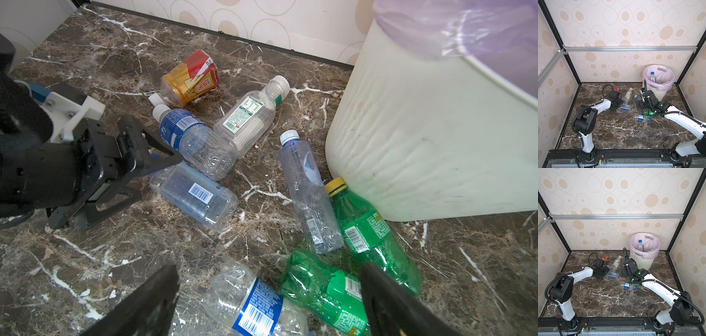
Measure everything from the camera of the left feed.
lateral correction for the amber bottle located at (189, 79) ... Left.
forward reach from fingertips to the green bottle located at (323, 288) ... 3.1 inches.
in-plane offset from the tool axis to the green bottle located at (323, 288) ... 2.7 inches right, 5.4 inches down.
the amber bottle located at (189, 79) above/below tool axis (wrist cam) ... 2.6 inches up.
